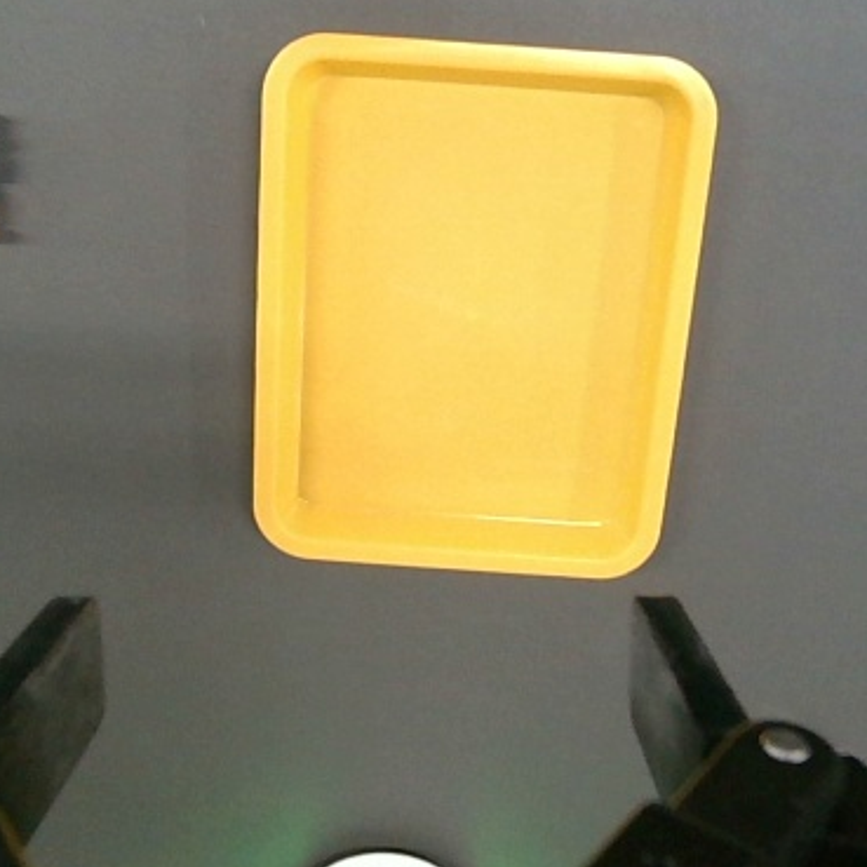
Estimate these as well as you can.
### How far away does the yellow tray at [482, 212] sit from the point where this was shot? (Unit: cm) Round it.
Looks like 57 cm.

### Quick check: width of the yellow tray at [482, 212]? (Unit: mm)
roughly 265 mm

